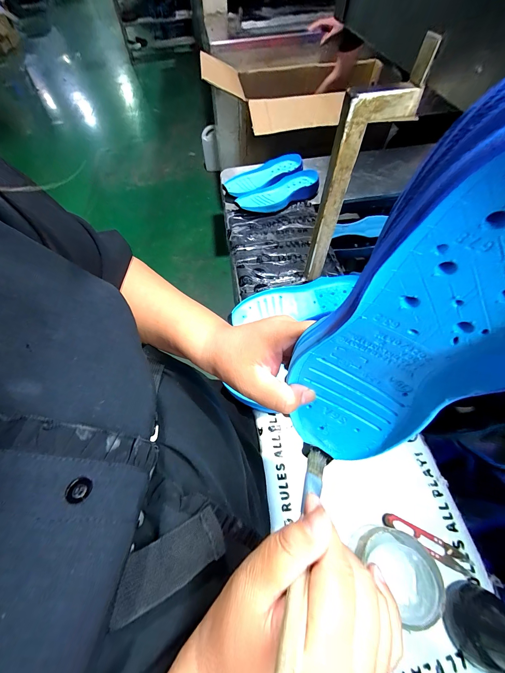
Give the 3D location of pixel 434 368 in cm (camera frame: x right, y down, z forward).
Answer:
(9.4, 1.7, 14.5)

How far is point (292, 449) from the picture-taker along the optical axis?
408 millimetres

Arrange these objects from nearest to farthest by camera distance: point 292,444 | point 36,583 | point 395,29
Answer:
point 36,583
point 292,444
point 395,29

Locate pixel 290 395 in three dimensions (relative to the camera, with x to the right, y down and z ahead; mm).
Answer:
(28, 44, 203)

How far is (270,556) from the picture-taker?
0.152 m

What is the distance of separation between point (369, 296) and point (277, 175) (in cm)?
75.9

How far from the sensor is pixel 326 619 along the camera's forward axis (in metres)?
0.134

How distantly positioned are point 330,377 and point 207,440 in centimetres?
13.8

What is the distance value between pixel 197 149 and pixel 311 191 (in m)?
1.870

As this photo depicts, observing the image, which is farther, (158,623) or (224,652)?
(158,623)

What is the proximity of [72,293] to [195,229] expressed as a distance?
5.607ft

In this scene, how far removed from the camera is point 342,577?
145 mm

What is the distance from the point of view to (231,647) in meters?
0.141

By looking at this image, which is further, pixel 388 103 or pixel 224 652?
pixel 388 103

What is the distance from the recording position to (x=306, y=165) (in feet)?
2.870

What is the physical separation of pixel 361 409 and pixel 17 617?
0.217 m

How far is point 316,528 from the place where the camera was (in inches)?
5.89

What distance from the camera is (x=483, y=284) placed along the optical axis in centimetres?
10.6

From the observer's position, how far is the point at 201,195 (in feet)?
6.407

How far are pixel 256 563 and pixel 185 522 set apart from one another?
0.065 meters

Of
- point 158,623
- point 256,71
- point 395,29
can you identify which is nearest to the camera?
point 158,623

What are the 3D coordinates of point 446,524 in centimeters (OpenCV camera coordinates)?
(25.0, 24.3, 36.5)

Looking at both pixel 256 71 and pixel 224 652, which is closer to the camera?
pixel 224 652
